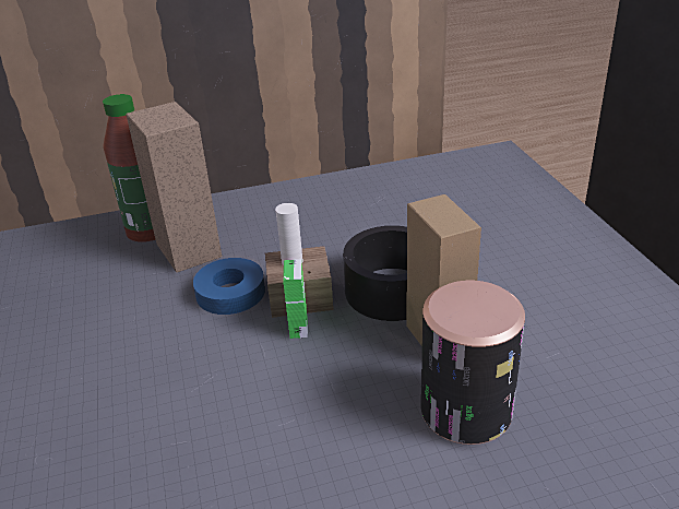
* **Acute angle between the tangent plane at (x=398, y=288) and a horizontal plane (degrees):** 90
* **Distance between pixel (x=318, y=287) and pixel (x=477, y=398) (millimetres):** 214
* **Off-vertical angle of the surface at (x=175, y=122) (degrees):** 89
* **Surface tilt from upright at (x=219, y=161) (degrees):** 0
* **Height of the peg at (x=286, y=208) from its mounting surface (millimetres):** 61
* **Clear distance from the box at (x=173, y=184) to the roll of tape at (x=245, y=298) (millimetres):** 29
